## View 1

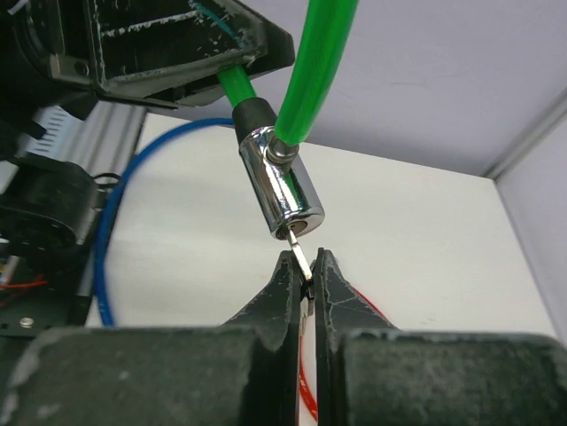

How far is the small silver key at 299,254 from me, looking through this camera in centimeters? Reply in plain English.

Looks like 13 centimetres.

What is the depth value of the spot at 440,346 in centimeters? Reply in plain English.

About 3 centimetres.

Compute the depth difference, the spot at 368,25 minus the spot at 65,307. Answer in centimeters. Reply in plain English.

12 centimetres farther.

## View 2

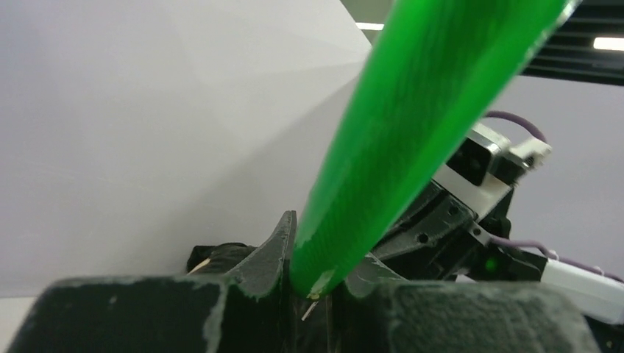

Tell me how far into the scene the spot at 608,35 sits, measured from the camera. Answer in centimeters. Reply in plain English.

Looks like 201 centimetres.

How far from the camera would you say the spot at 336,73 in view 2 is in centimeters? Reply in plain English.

Roughly 105 centimetres.

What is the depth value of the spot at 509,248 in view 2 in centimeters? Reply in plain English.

The spot at 509,248 in view 2 sits about 32 centimetres away.

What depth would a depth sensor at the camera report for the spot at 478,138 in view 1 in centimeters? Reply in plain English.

Depth: 74 centimetres.

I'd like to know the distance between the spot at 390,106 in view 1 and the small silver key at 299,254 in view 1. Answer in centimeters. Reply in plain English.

Close to 62 centimetres.

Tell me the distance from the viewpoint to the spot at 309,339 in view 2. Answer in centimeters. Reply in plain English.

The depth is 61 centimetres.

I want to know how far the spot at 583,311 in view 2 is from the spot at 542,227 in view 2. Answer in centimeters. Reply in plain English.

Roughly 44 centimetres.

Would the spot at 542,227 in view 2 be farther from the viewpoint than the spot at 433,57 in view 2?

yes

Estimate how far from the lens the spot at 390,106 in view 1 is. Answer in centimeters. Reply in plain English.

Around 69 centimetres.

